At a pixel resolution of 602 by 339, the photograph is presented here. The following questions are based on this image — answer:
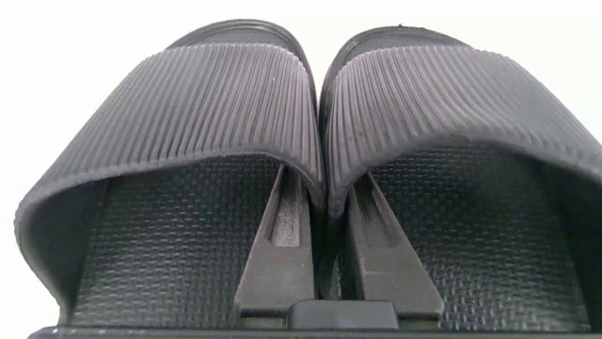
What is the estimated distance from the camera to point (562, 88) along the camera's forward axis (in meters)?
0.191

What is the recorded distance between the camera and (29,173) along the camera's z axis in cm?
20.5

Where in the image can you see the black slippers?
[216, 122]
